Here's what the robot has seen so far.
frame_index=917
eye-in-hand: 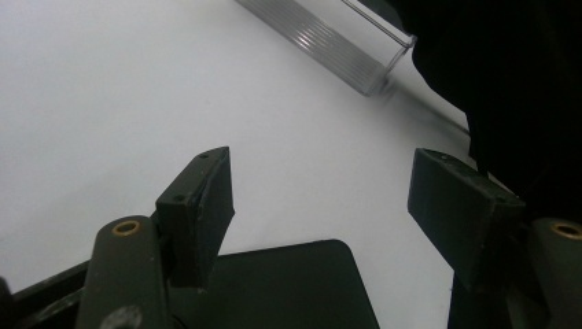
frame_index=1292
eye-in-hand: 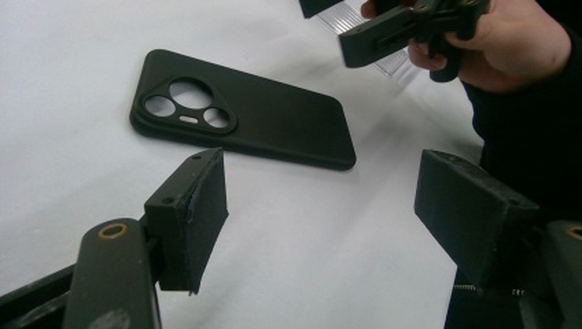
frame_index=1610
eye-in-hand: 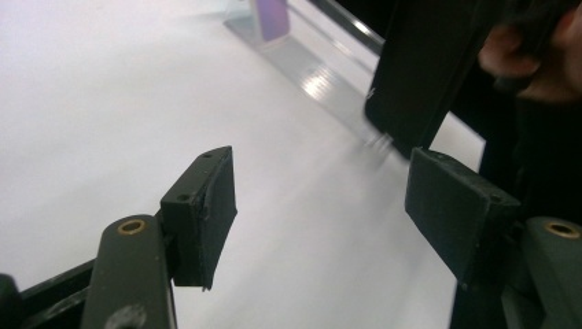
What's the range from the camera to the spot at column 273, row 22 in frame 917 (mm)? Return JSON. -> {"value_mm": 355}
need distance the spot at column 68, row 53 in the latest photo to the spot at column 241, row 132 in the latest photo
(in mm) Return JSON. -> {"value_mm": 160}
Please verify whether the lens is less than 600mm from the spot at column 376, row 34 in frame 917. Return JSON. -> {"value": true}
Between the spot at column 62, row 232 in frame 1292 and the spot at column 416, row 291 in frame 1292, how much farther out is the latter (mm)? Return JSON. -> {"value_mm": 67}
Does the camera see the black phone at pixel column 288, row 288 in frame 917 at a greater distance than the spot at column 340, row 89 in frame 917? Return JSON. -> {"value": false}
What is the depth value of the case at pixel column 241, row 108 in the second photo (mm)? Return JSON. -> {"value_mm": 219}
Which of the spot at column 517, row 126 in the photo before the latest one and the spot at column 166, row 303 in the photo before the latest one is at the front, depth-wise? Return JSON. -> {"value": "spot at column 166, row 303 in the photo before the latest one"}
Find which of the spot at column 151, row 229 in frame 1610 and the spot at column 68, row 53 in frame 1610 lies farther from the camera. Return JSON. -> {"value": "spot at column 68, row 53 in frame 1610"}
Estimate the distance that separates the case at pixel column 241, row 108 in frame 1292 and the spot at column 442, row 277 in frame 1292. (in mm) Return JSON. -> {"value_mm": 196}
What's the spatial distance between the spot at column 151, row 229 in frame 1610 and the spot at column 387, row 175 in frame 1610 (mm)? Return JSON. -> {"value_mm": 306}
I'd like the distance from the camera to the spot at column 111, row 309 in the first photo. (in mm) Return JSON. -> {"value_mm": 46}
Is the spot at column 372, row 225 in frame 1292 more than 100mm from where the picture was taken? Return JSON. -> {"value": true}
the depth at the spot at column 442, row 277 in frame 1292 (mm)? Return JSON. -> {"value_mm": 222}
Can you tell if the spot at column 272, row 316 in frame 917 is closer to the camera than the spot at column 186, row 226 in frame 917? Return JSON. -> {"value": false}
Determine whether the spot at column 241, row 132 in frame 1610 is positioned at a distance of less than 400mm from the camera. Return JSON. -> {"value": true}
